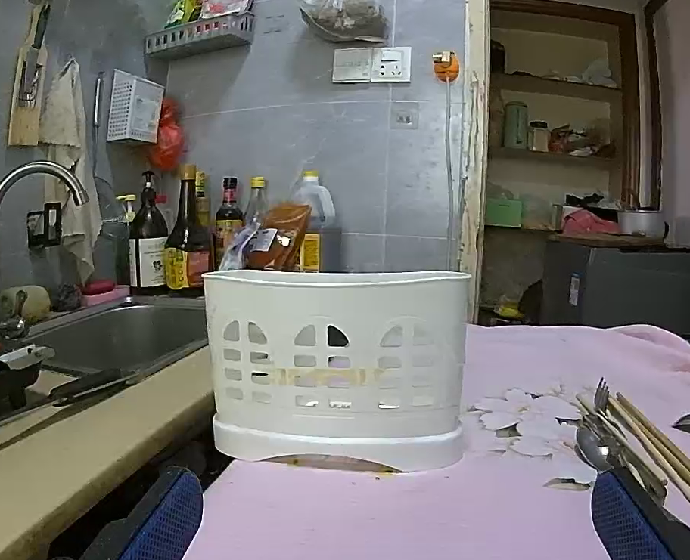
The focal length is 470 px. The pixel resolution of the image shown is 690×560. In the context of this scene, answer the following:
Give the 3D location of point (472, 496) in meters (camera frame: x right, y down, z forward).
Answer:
(0.078, 0.133, 0.258)

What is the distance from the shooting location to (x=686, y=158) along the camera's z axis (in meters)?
1.435

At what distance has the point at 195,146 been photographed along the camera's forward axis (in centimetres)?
109.6

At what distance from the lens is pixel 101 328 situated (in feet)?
2.572

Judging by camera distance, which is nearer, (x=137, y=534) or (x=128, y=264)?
(x=137, y=534)

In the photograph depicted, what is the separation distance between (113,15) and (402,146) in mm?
749

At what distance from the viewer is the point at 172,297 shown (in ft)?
2.929

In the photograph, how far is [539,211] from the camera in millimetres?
2113

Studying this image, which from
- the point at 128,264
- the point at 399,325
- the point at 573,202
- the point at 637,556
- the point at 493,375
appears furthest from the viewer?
the point at 573,202

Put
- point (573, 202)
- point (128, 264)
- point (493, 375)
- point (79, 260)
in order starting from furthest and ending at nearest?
point (573, 202) > point (128, 264) > point (79, 260) > point (493, 375)

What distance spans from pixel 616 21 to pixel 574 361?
87.25 inches

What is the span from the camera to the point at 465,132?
3.078 ft

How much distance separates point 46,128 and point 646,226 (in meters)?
1.809

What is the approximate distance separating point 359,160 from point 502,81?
5.013 feet

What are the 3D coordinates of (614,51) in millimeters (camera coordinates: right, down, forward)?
(1324, -1230, 1885)

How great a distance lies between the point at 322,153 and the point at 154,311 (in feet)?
1.613

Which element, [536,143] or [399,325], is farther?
[536,143]

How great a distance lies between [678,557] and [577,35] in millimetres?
2628

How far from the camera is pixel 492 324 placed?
6.597 ft

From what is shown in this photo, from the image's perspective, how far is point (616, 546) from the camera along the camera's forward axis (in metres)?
0.079

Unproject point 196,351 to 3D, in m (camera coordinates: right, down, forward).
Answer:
(-0.185, 0.084, 0.551)

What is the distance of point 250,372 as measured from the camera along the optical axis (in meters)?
0.307

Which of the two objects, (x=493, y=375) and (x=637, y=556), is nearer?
(x=637, y=556)
